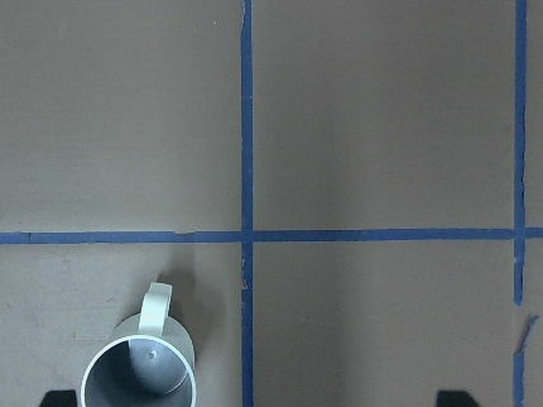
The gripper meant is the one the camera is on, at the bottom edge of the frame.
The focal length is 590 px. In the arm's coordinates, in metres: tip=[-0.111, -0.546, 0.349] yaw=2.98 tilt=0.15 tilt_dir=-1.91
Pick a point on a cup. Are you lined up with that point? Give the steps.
Cup: pixel (140, 388)
Where the gripper would land: (215, 272)
Error right in the image ≈ -0.066 m
Error up in the image ≈ -0.098 m
Image right, in the arm's axes = (cos(yaw), sin(yaw)) = (cos(2.98), sin(2.98)) = (-0.987, 0.161)
Image up, in the arm's axes = (-sin(yaw), cos(yaw)) = (-0.161, -0.987)
Move = error right × image right + error up × image up = -0.066 × (-0.987, 0.161) + (-0.098) × (-0.161, -0.987) = (0.081, 0.086) m
New position = tip + move = (-0.111, -0.546) + (0.081, 0.086) = (-0.030, -0.460) m
Distance to move = √(0.081² + 0.086²) = 0.118 m
Lined up (within 0.02 m)? 0.118 ≥ 0.02, so no
